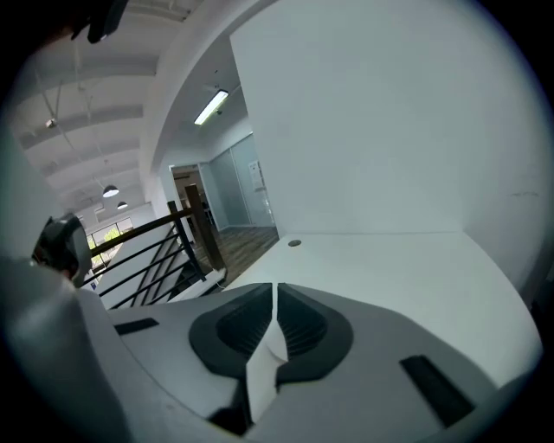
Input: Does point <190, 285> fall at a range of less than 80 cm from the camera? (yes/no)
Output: No.
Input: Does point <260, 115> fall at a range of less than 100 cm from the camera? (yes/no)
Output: Yes.
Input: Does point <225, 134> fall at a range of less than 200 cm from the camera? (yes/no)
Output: No.
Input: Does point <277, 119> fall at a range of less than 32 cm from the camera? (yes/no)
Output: No.
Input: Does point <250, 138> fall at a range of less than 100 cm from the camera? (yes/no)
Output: No.
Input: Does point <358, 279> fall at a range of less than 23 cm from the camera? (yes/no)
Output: No.
